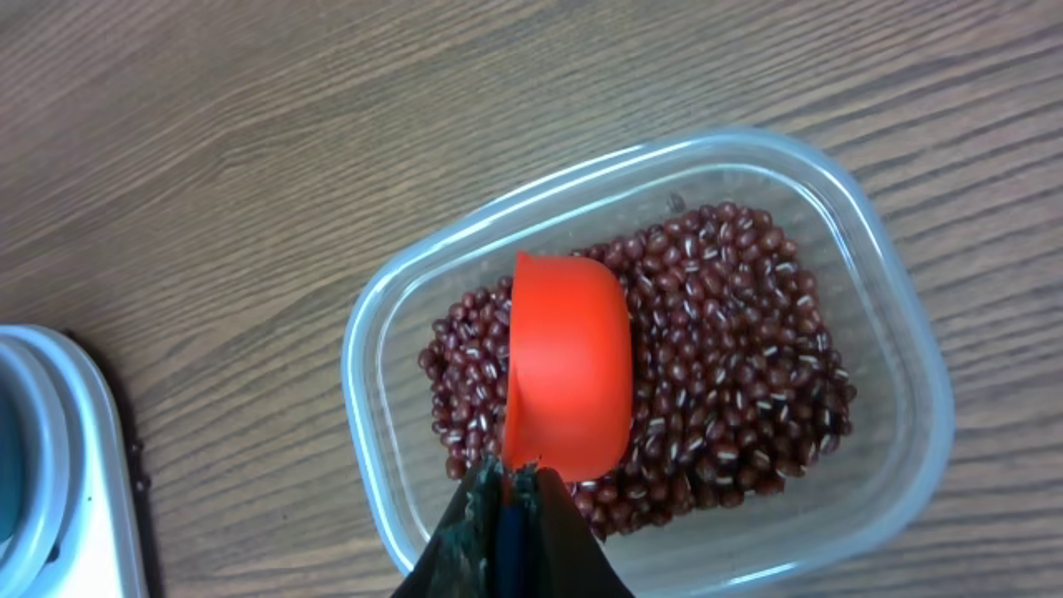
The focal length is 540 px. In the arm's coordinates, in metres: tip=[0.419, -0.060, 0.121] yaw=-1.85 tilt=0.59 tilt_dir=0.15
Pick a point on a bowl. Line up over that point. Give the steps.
Bowl: at (842, 509)
Spot straight below the gripper: (611, 415)
Gap right in the image: about 0.065 m
Gap up in the image: about -0.013 m
Image right, in the arm's axes = (cos(yaw), sin(yaw)) = (cos(-1.85), sin(-1.85)) = (-0.276, -0.961)
Image up, in the arm's axes = (-sin(yaw), cos(yaw)) = (0.961, -0.276)
Move = gap right * image right + gap up * image up = 0.065 * (-0.276, -0.961) + (-0.013) * (0.961, -0.276) = (-0.030, -0.059) m
New position = tip + move = (0.419, -0.060) + (-0.030, -0.059) = (0.389, -0.119) m
Length of the move = sqrt((-0.030)^2 + (-0.059)^2) = 0.066 m
Lined up already (within 0.02 m)? 0.066 >= 0.02, so no
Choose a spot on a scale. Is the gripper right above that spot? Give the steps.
Scale: at (72, 555)
Spot straight below the gripper: (611, 415)
Gap right in the image: about -0.260 m
Gap up in the image: about -0.077 m
Image right, in the arm's axes = (cos(yaw), sin(yaw)) = (cos(-1.85), sin(-1.85)) = (-0.276, -0.961)
Image up, in the arm's axes = (-sin(yaw), cos(yaw)) = (0.961, -0.276)
Move = gap right * image right + gap up * image up = -0.260 * (-0.276, -0.961) + (-0.077) * (0.961, -0.276) = (-0.002, 0.271) m
New position = tip + move = (0.419, -0.060) + (-0.002, 0.271) = (0.417, 0.211) m
Length of the move = sqrt((-0.002)^2 + 0.271^2) = 0.271 m
Lined up (within 0.02 m)? 0.271 >= 0.02, so no
